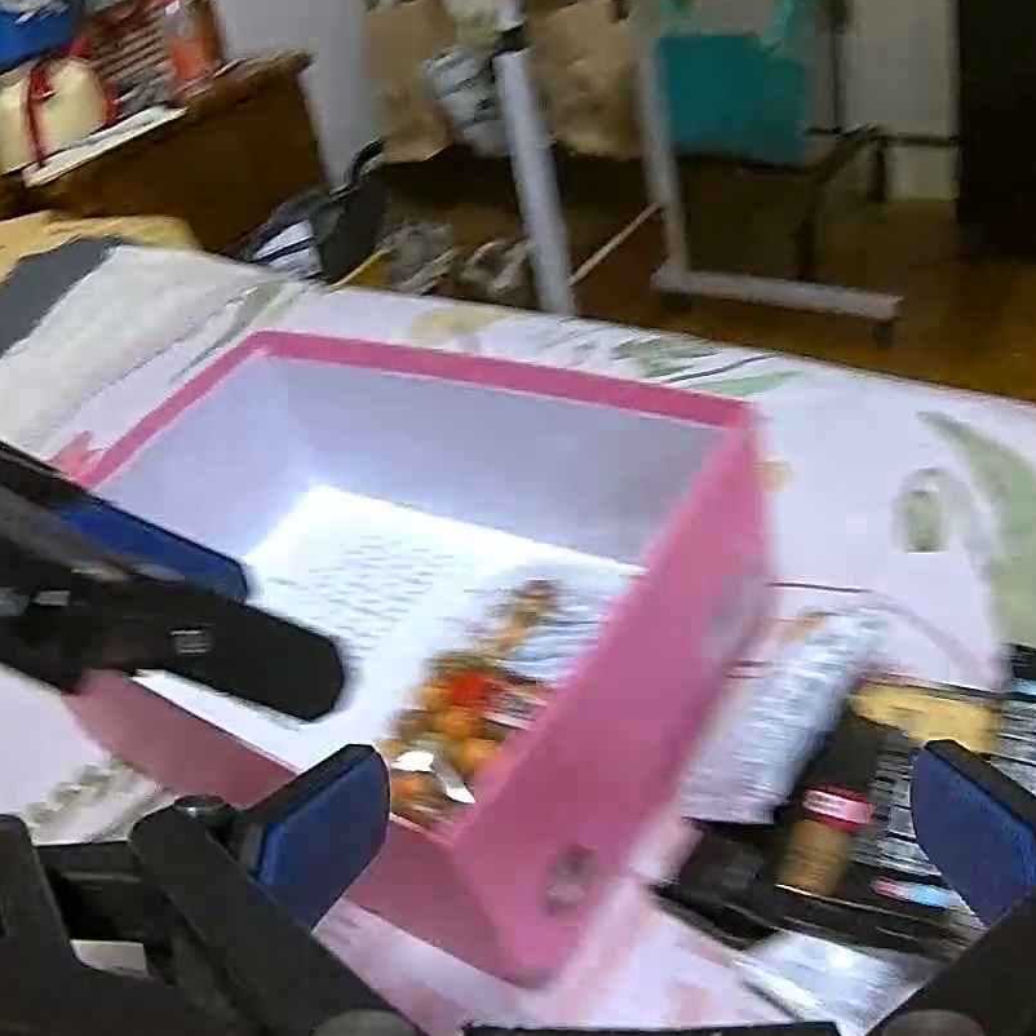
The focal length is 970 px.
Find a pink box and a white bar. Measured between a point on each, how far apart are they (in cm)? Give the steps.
Pink box: at (305, 452), depth ~ 53.0 cm
White bar: at (792, 295), depth ~ 140.0 cm
Offset across the image ~ 51.9 cm
Depth offset = 140.0 - 53.0 = 87.0 cm
Total distance = sqrt(offset across the image**2 + depth offset**2) = sqrt(51.9**2 + 87.0**2) = 101.3 cm
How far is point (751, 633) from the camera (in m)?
0.41
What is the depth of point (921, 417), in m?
0.52
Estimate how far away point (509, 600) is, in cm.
42.4
